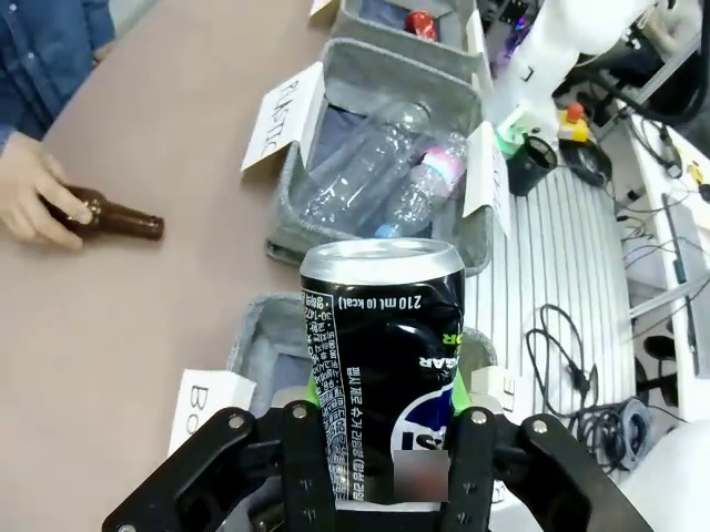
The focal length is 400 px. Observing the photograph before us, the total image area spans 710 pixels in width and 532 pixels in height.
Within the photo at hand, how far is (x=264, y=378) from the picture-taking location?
1.238ft

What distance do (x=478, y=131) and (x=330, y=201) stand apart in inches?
8.28

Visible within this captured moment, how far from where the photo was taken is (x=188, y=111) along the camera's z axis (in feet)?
1.574

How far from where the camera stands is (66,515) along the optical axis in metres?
0.273

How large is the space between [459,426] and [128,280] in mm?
390

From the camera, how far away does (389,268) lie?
0.096 meters

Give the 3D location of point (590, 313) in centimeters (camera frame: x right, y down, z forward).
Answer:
(47.0, 8.2, 70.5)

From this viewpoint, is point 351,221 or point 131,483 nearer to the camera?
point 131,483

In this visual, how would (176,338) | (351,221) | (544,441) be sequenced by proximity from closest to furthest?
(544,441) → (176,338) → (351,221)

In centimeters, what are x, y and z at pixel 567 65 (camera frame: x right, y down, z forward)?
(41.0, -39.8, 62.9)

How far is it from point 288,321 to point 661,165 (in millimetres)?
1039

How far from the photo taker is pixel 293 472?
0.089 m

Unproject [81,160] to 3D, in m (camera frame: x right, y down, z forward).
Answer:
(-0.348, -0.142, 0.416)

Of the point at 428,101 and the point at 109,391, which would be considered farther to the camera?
the point at 428,101

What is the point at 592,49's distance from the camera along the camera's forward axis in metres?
0.522

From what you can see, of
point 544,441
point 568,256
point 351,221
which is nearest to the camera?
point 544,441

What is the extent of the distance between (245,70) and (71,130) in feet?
0.880

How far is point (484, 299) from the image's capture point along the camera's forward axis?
0.645 metres

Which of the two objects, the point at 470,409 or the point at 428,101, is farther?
the point at 428,101

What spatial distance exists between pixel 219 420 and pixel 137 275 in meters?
0.346

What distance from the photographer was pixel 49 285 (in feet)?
1.164

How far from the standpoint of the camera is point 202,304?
397 mm

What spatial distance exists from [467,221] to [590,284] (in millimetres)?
459
